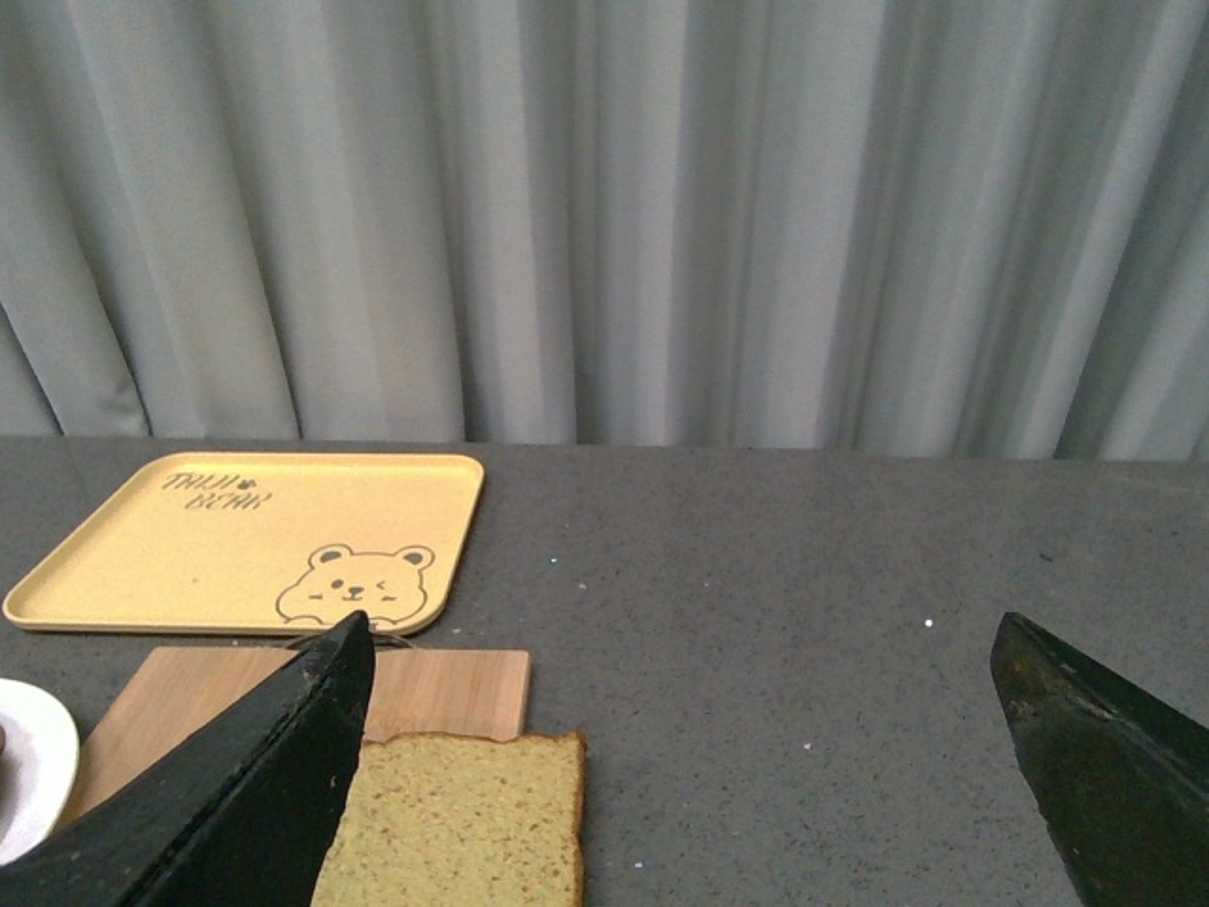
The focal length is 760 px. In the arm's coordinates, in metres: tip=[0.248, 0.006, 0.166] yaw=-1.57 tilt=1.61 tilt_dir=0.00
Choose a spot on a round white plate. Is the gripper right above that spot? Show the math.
Round white plate: at (40, 756)
Spot straight below the gripper: below the picture
Gap right in the picture ≈ -0.313 m
Gap up in the picture ≈ 0.196 m
Picture right, in the arm's axes = (cos(yaw), sin(yaw)) = (cos(-1.57), sin(-1.57)) = (0.001, -1.000)
Picture up, in the arm's axes = (-sin(yaw), cos(yaw)) = (1.000, 0.001)
Move = gap right * picture right + gap up * picture up = -0.313 * (0.001, -1.000) + 0.196 * (1.000, 0.001) = (0.196, 0.313) m
Target = tip + move = (0.248, 0.006) + (0.196, 0.313) = (0.444, 0.319) m
Distance to move = sqrt(0.196^2 + 0.313^2) = 0.369 m
Lined up (within 0.02 m)? 0.369 >= 0.02, so no
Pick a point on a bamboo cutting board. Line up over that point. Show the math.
Bamboo cutting board: at (456, 690)
Spot straight below the gripper: below the picture
Gap right in the picture ≈ -0.104 m
Gap up in the picture ≈ 0.251 m
Picture right, in the arm's axes = (cos(yaw), sin(yaw)) = (cos(-1.57), sin(-1.57)) = (0.001, -1.000)
Picture up, in the arm's axes = (-sin(yaw), cos(yaw)) = (1.000, 0.001)
Move = gap right * picture right + gap up * picture up = -0.104 * (0.001, -1.000) + 0.251 * (1.000, 0.001) = (0.251, 0.104) m
Target = tip + move = (0.248, 0.006) + (0.251, 0.104) = (0.499, 0.110) m
Distance to move = sqrt(0.251^2 + 0.104^2) = 0.272 m
Lined up before the move (within 0.02 m)? 0.272 >= 0.02, so no
